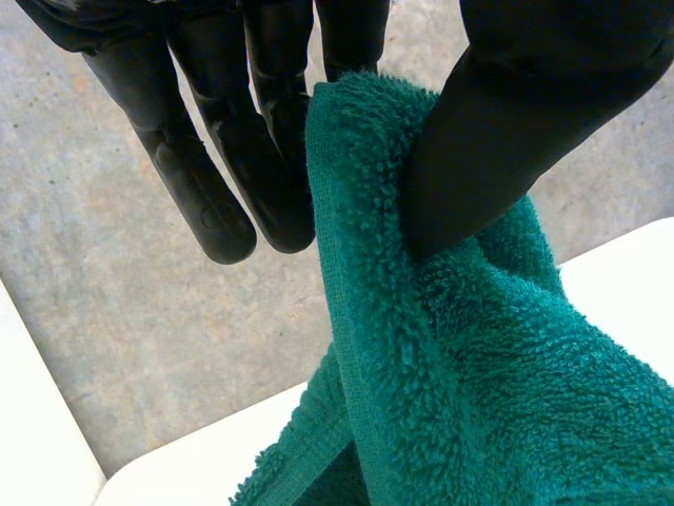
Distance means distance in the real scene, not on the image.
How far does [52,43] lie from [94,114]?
11.3 centimetres

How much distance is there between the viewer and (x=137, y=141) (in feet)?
2.15

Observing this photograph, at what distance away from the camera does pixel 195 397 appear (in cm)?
71.5

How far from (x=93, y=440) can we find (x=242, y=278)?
36.4 cm

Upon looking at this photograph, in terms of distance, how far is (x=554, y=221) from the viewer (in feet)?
2.74

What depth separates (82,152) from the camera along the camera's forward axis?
638mm

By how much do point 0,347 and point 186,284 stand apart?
0.26 m

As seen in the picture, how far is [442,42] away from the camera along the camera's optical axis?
741 mm

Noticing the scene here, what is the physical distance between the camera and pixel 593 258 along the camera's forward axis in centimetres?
82.6

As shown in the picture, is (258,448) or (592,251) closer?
(258,448)

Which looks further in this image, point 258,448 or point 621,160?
point 621,160

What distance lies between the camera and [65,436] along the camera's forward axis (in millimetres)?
628

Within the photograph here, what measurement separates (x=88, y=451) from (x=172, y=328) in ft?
0.78

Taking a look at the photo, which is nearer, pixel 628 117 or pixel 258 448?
pixel 258 448

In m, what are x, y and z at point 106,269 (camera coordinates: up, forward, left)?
(-0.021, 0.663, 0.373)

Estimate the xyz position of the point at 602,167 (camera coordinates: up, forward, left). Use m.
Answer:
(0.185, 0.846, -0.547)

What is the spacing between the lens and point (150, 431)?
704mm

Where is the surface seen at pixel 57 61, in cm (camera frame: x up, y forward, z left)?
(29.4, 61.8, 42.3)

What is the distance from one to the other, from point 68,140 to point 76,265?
7.62 inches

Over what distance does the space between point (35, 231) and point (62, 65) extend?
25.6cm

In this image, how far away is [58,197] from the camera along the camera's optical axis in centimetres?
63.7
